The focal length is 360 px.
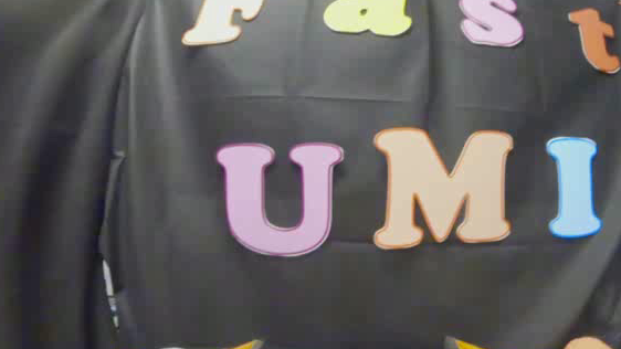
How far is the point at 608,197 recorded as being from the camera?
0.75m

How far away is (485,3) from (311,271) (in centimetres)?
98.0

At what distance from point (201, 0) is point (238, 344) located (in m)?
1.09

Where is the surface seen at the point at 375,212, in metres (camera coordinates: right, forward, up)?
(0.148, 0.824, -0.101)

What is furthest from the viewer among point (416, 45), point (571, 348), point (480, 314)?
point (416, 45)

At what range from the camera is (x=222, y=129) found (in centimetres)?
88.2

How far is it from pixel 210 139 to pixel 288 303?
1.629 ft

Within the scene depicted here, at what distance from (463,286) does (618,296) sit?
0.50 metres

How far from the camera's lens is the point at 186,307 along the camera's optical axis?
2.755 ft

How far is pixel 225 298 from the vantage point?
0.84 metres

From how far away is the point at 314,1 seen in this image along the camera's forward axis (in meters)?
0.90

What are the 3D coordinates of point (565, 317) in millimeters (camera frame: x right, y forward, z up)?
(652, 700, -422)

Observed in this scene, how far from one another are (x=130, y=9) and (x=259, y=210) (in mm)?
773

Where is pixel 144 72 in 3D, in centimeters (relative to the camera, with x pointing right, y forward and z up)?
(-46.5, 89.1, 32.5)

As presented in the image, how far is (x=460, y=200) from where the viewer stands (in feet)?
2.63

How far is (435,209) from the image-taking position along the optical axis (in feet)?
2.64

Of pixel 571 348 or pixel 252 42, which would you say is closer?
pixel 571 348

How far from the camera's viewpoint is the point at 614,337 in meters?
0.65

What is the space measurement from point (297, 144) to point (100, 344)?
80.7 centimetres

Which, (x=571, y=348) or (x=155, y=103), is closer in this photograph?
(x=571, y=348)

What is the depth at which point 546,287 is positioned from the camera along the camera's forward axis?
74.2 cm

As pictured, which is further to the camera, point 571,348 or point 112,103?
point 112,103

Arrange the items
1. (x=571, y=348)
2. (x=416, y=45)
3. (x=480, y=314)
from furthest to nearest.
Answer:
1. (x=416, y=45)
2. (x=480, y=314)
3. (x=571, y=348)
